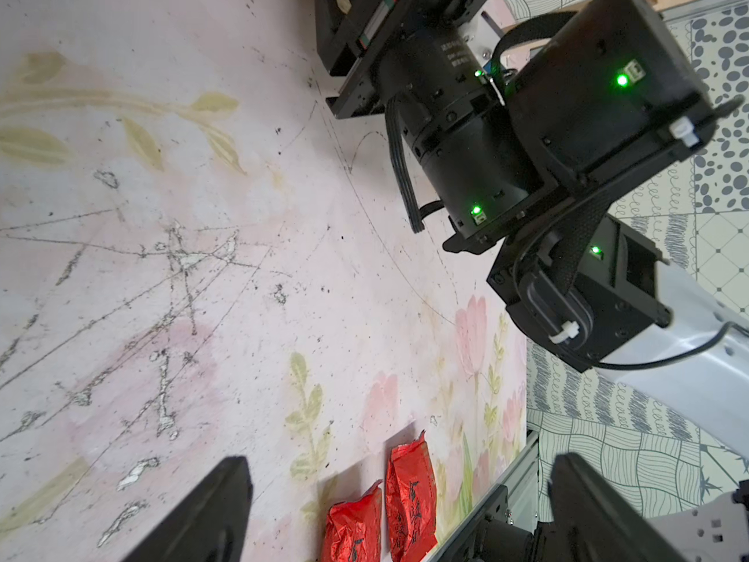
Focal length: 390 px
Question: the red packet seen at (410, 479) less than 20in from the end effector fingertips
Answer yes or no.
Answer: Yes

